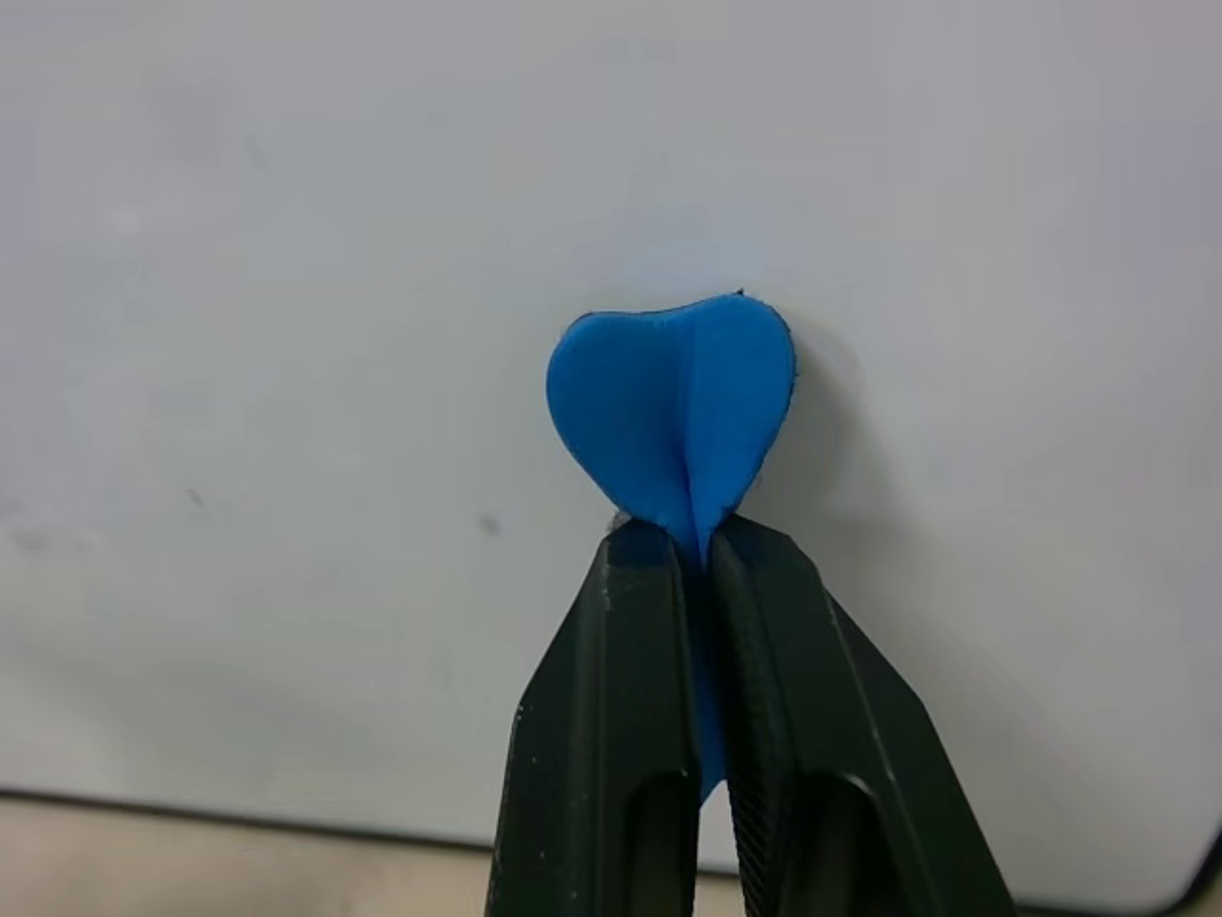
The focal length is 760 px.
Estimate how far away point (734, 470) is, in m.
0.091
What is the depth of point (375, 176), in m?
0.099
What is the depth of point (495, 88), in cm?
9.2
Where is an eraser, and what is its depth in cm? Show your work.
Location: (671, 411)
Edges: (566, 334), (765, 455)
Size in pixels = sqrt((765 - 566)**2 + (455 - 334)**2) = 233 px
Physical size ~ 2.8 cm
Distance = focal length * physical size / size in pixels = 760 * 2.8 / 233 = 9.1 cm
